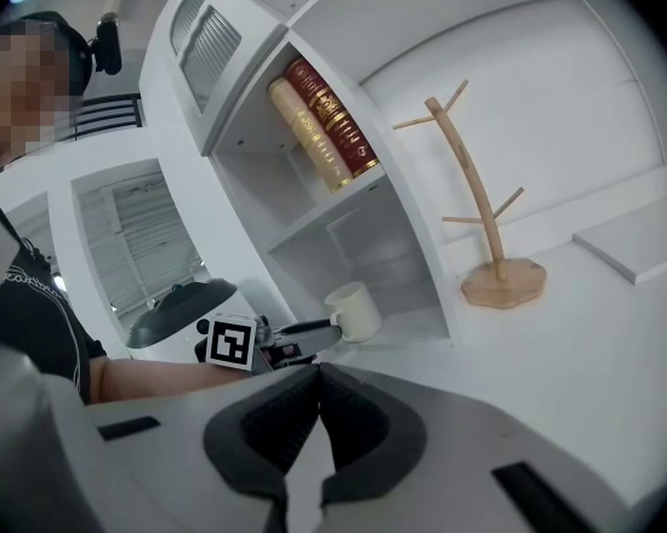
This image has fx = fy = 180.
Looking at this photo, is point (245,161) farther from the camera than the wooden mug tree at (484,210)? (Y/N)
Y
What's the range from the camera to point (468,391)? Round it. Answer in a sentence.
From the viewpoint of this photo, point (468,391) is 6 in away.
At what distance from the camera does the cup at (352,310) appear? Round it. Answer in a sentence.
The estimated depth of the cup at (352,310) from the camera is 12 in.
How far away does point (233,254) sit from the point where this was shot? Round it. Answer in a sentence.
Point (233,254) appears at a camera distance of 36 in.
